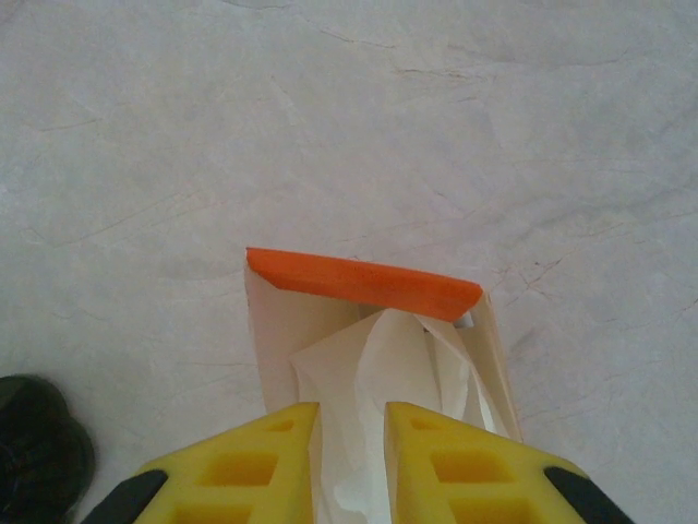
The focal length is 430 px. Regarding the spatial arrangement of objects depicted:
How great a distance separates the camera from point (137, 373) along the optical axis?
0.721ft

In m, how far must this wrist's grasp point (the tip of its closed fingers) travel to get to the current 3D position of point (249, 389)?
0.14

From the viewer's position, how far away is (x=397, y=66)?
239 millimetres

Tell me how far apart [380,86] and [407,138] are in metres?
0.03

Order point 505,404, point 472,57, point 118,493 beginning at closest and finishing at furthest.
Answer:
point 118,493 < point 505,404 < point 472,57

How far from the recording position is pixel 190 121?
239 mm

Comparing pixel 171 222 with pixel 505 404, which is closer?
pixel 505 404

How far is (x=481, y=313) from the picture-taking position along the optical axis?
8.23 inches

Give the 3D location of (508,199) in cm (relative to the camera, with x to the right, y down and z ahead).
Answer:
(8.7, -3.4, 22.5)

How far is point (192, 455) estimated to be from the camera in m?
0.07

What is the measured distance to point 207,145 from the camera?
0.24m

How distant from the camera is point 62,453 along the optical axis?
0.21 meters

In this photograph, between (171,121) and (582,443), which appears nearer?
(582,443)

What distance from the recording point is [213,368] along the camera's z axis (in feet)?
0.72

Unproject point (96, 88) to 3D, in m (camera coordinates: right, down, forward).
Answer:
(-0.142, -0.100, 0.244)

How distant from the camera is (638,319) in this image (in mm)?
212

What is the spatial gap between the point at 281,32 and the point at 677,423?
29.0cm

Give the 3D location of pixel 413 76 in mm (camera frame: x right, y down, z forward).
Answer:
(39, -104, 237)

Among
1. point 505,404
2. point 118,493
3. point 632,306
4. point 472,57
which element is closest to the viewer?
point 118,493

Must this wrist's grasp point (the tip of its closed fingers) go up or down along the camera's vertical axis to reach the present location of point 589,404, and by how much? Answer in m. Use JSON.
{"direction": "down", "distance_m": 0.034}

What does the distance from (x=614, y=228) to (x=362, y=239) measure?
0.428 feet

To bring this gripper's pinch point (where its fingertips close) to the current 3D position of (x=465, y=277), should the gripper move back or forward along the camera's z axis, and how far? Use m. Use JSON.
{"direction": "forward", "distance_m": 0.126}

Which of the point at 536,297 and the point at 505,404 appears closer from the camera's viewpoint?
the point at 505,404

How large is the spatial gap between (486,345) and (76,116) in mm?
256

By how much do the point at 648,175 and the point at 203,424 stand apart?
26.4 centimetres

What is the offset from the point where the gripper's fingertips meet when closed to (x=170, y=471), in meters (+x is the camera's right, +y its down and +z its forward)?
(-0.028, -0.004, -0.029)

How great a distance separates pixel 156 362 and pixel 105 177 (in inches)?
4.20
